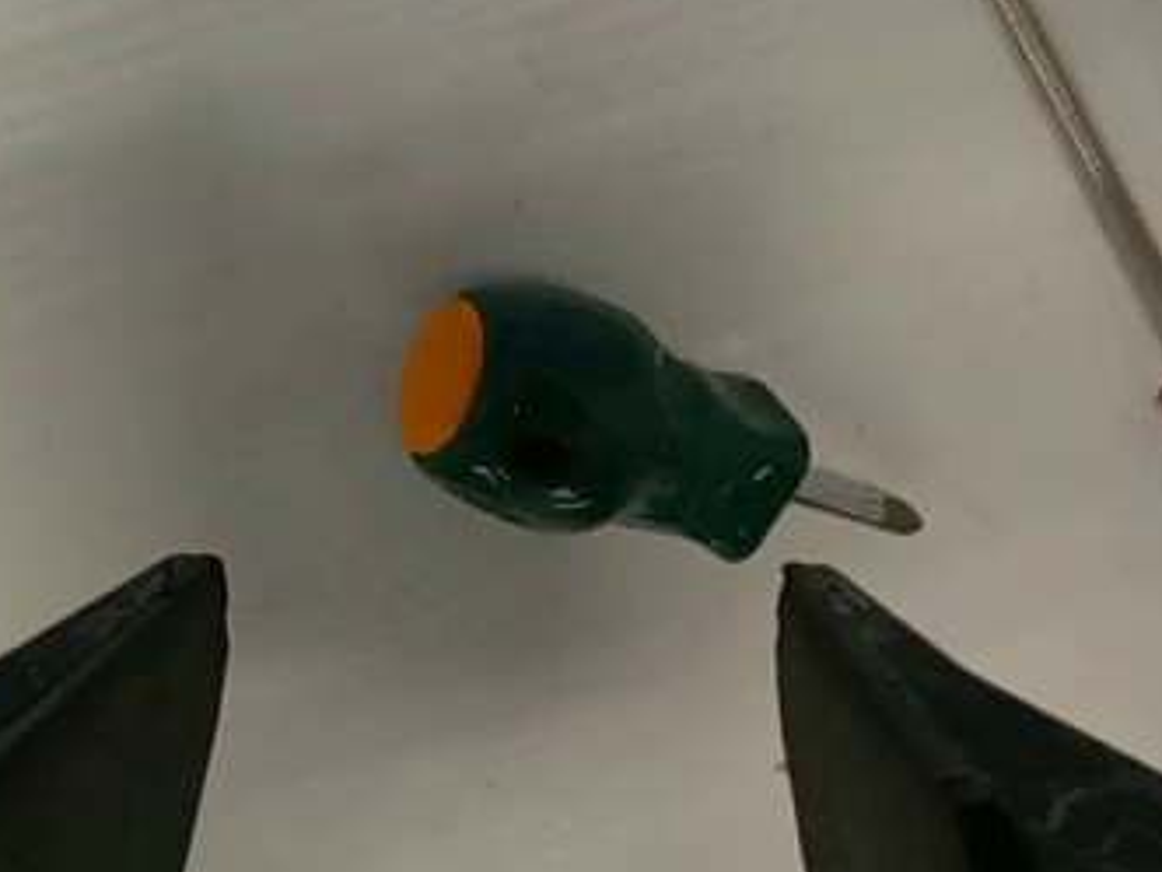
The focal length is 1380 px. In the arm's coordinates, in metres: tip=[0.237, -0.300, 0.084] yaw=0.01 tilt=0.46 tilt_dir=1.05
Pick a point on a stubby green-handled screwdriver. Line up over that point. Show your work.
Stubby green-handled screwdriver: pixel (551, 414)
Going straight down, the gripper lands at: (432, 424)
Gap right in the image ≈ 0.016 m
Gap up in the image ≈ 0.002 m
Image right, in the arm's axes = (cos(yaw), sin(yaw)) = (cos(0.01), sin(0.01)) = (1.000, 0.010)
Image up, in the arm's axes = (-sin(yaw), cos(yaw)) = (-0.010, 1.000)
Move = gap right × image right + gap up × image up = 0.016 × (1.000, 0.010) + 0.002 × (-0.010, 1.000) = (0.016, 0.002) m
New position = tip + move = (0.237, -0.300) + (0.016, 0.002) = (0.253, -0.298) m
Length of the move = √(0.016² + 0.002²) = 0.016 m
Lined up to begin with (within 0.02 m)? 0.016 < 0.02, so yes
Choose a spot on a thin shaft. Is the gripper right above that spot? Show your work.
Thin shaft: pixel (1125, 229)
Going straight down, the gripper lands at: (432, 424)
Gap right in the image ≈ 0.117 m
Gap up in the image ≈ 0.011 m
Image right, in the arm's axes = (cos(yaw), sin(yaw)) = (cos(0.01), sin(0.01)) = (1.000, 0.010)
Image up, in the arm's axes = (-sin(yaw), cos(yaw)) = (-0.010, 1.000)
Move = gap right × image right + gap up × image up = 0.117 × (1.000, 0.010) + 0.011 × (-0.010, 1.000) = (0.117, 0.012) m
New position = tip + move = (0.237, -0.300) + (0.117, 0.012) = (0.354, -0.288) m
Length of the move = √(0.117² + 0.012²) = 0.118 m
Lined up (within 0.02 m)? 0.118 ≥ 0.02, so no
